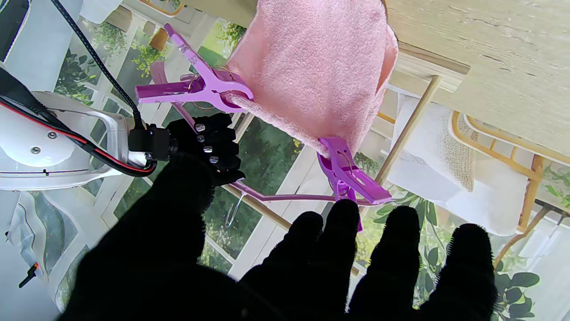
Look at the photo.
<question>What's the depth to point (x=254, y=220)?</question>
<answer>70.1 centimetres</answer>
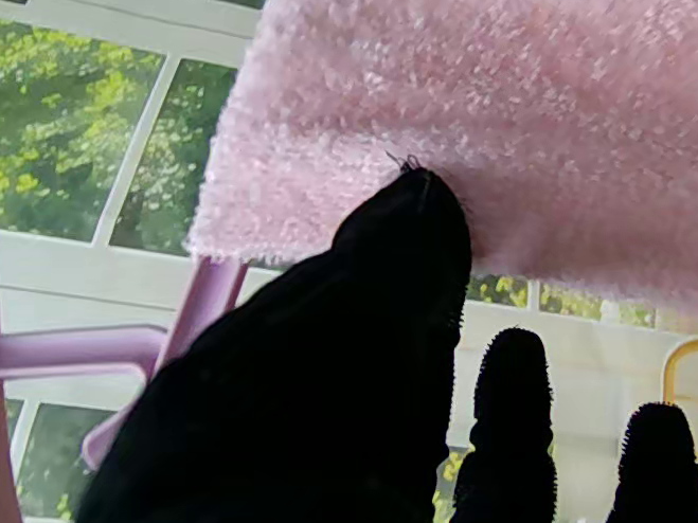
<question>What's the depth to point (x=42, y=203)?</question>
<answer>56.6 centimetres</answer>
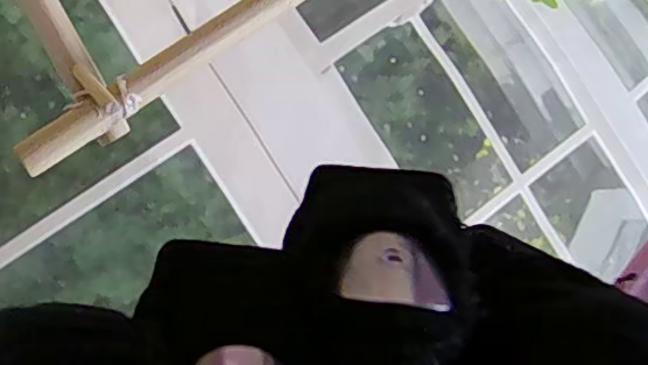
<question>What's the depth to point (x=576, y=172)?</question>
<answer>62.5 centimetres</answer>
